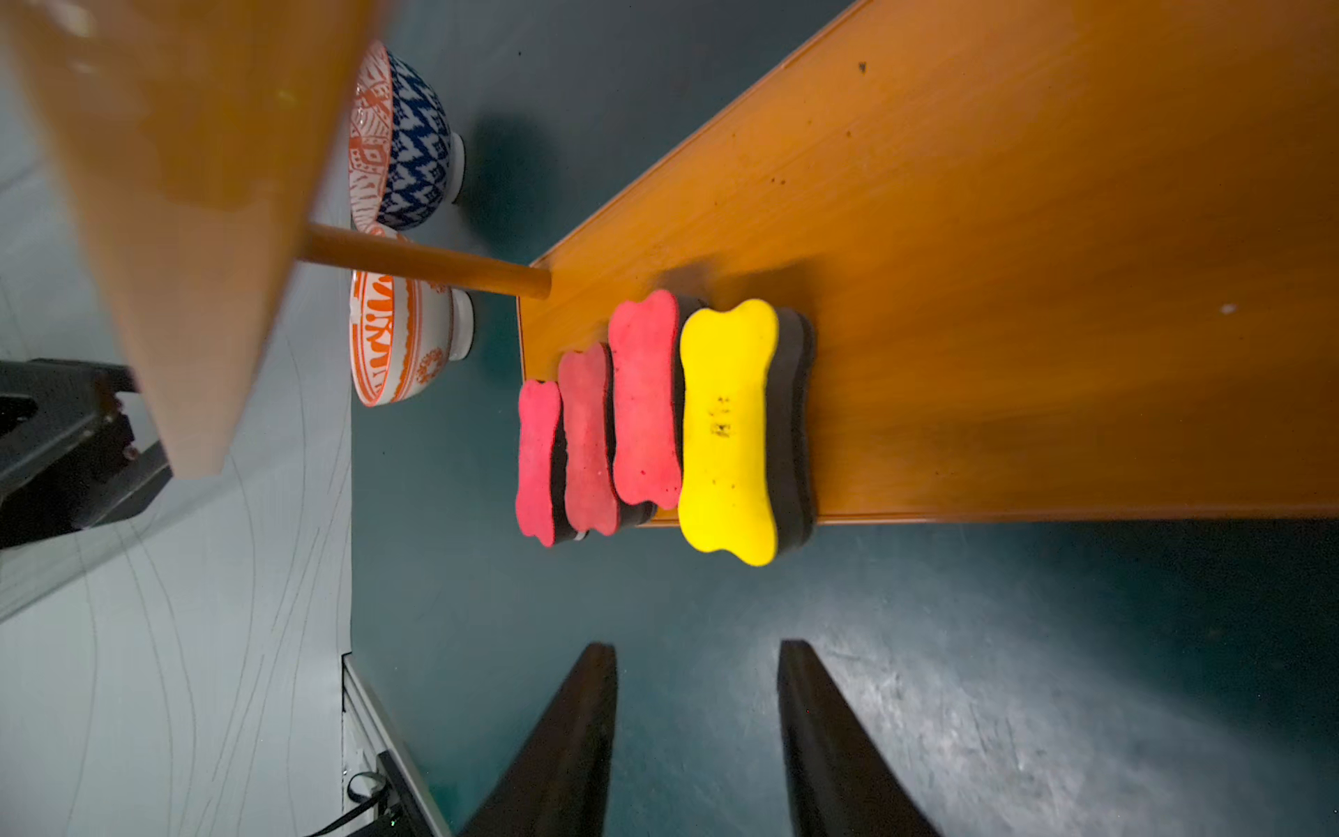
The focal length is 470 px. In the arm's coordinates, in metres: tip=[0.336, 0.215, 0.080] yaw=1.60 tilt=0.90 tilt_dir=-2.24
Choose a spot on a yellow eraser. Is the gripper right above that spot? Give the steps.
Yellow eraser: at (727, 344)
Spot straight below the gripper: (847, 604)
Offset right in the image ≈ -0.021 m
Offset up in the image ≈ 0.073 m
Image right, in the arm's axes = (cos(yaw), sin(yaw)) = (cos(1.60), sin(1.60)) = (-0.029, 1.000)
Image up, in the arm's axes = (-sin(yaw), cos(yaw)) = (-1.000, -0.029)
Move = offset right × image right + offset up × image up = -0.021 × (-0.029, 1.000) + 0.073 × (-1.000, -0.029) = (-0.072, -0.023) m
Goal = tip + move = (0.336, 0.215) + (-0.072, -0.023) = (0.264, 0.192) m
Length of the move = √((-0.072)² + (-0.023)²) = 0.076 m
Lined up (within 0.02 m)? 0.076 ≥ 0.02, so no
